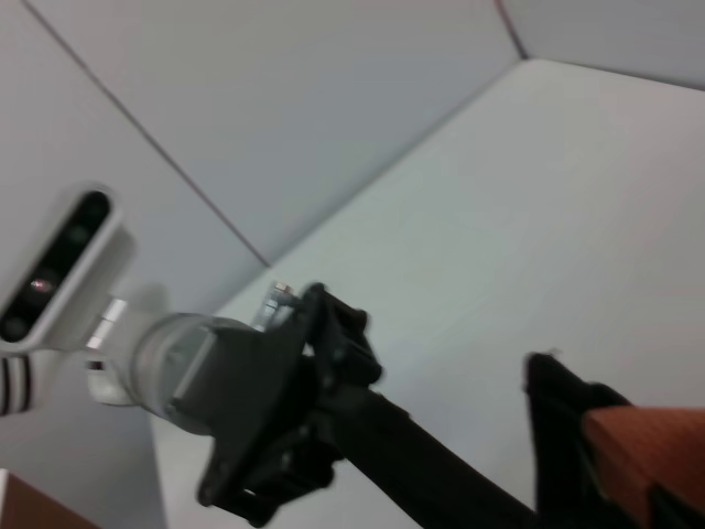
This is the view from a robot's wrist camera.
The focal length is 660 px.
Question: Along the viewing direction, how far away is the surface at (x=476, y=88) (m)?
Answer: Depth: 0.830 metres.

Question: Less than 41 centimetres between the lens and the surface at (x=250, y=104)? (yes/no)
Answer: no

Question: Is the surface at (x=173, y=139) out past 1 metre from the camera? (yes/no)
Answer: no

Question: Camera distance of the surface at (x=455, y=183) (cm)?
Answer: The surface at (x=455, y=183) sits about 69.8 centimetres away.

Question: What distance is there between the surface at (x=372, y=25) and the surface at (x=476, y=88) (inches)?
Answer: Approximately 6.2 inches.

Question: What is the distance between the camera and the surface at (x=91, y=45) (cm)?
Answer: I'd estimate 66.4 centimetres.

